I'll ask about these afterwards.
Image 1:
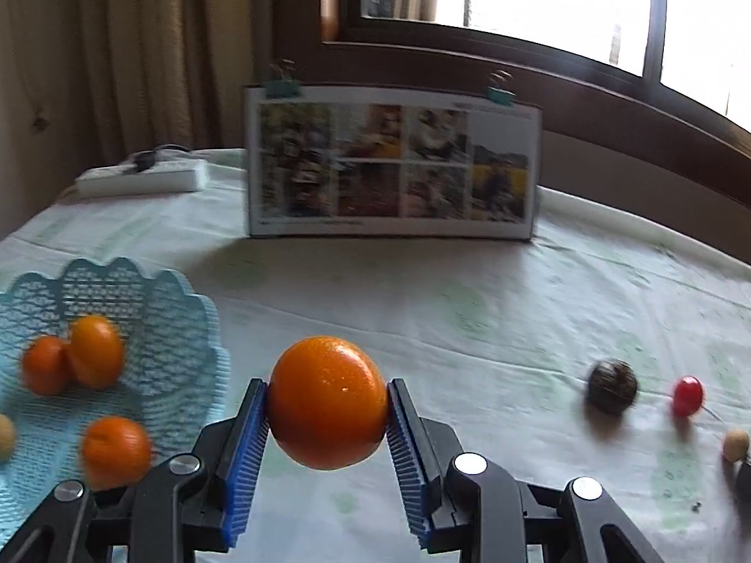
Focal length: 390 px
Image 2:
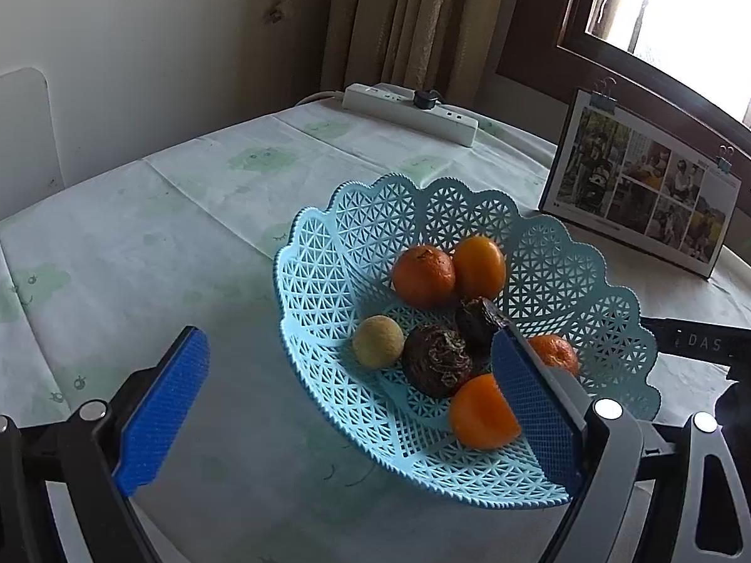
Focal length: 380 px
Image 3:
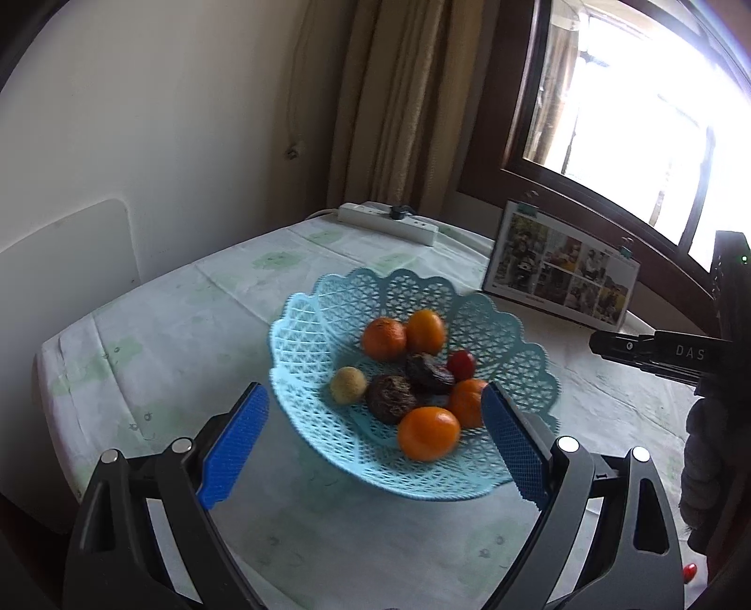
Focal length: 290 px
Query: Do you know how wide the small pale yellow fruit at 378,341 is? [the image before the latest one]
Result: Something like 0.028 metres.
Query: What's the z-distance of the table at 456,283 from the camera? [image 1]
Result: Close to 0.313 metres.
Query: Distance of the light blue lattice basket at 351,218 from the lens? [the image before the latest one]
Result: Looks like 0.231 metres.
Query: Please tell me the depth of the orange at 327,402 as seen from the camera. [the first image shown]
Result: 0.102 metres.
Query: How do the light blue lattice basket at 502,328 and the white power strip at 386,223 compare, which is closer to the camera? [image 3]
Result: The light blue lattice basket is closer to the camera.
